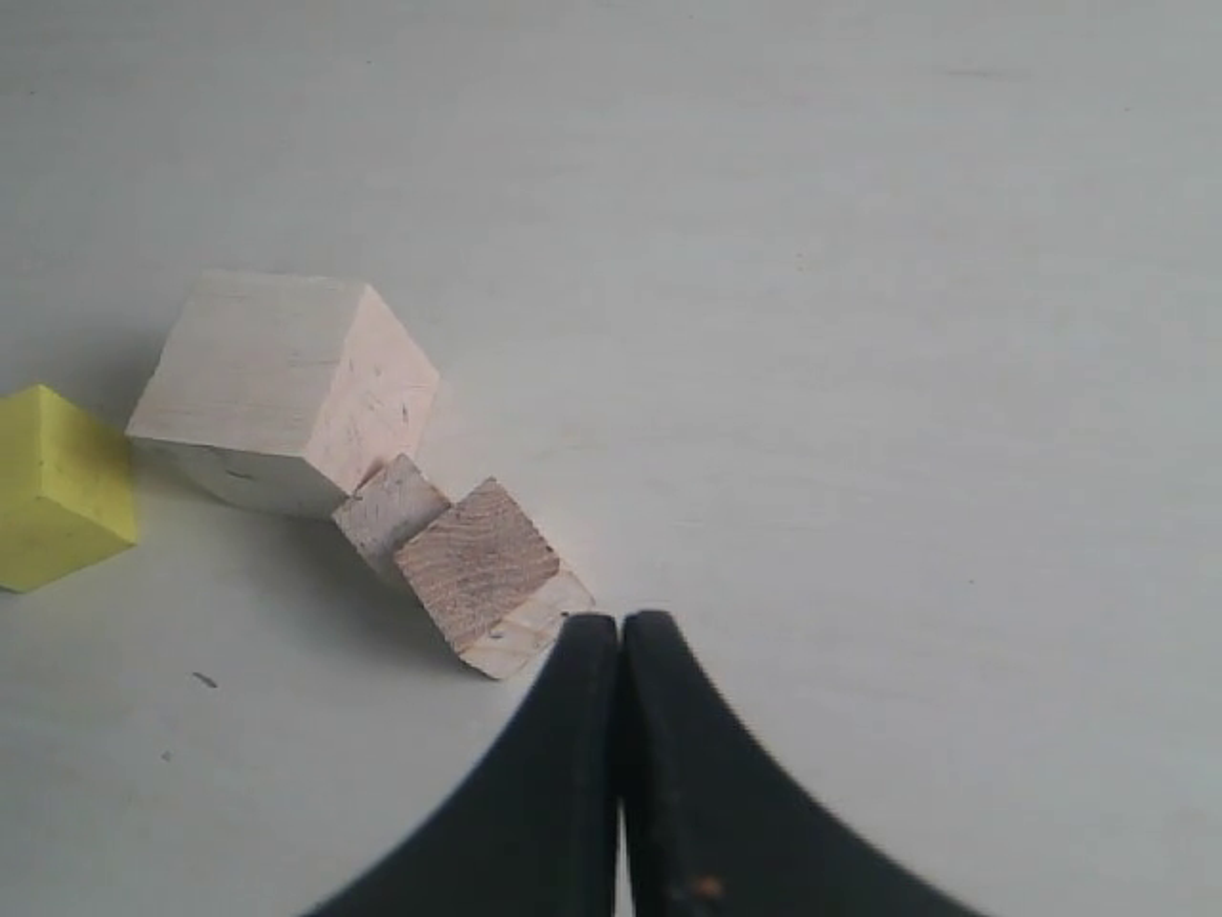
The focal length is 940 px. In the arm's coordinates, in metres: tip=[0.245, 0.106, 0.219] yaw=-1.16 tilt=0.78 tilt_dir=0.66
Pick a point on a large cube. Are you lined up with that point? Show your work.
Large cube: pixel (65, 467)
Going straight down, the gripper lands at: (757, 773)
Error right in the image ≈ -0.288 m
Error up in the image ≈ 0.122 m
Image right, in the arm's axes = (cos(yaw), sin(yaw)) = (cos(-1.16), sin(-1.16)) = (0.399, -0.917)
Image up, in the arm's axes = (-sin(yaw), cos(yaw)) = (0.917, 0.399)
Move = error right * image right + error up * image up = -0.288 * (0.399, -0.917) + 0.122 * (0.917, 0.399) = (-0.003, 0.313) m
Goal = tip + move = (0.245, 0.106) + (-0.003, 0.313) = (0.242, 0.419) m
Length of the move = sqrt((-0.003)^2 + 0.313^2) = 0.313 m
Lined up (within 0.02 m)? 0.313 >= 0.02, so no
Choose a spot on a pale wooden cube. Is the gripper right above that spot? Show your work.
Pale wooden cube: pixel (291, 386)
Going straight down, the gripper lands at: (757, 773)
Error right in the image ≈ -0.165 m
Error up in the image ≈ 0.135 m
Image right, in the arm's axes = (cos(yaw), sin(yaw)) = (cos(-1.16), sin(-1.16)) = (0.399, -0.917)
Image up, in the arm's axes = (-sin(yaw), cos(yaw)) = (0.917, 0.399)
Move = error right * image right + error up * image up = -0.165 * (0.399, -0.917) + 0.135 * (0.917, 0.399) = (0.058, 0.205) m
Goal = tip + move = (0.245, 0.106) + (0.058, 0.205) = (0.303, 0.311) m
Length of the move = sqrt(0.058^2 + 0.205^2) = 0.213 m
Lined up (within 0.02 m)? 0.213 >= 0.02, so no
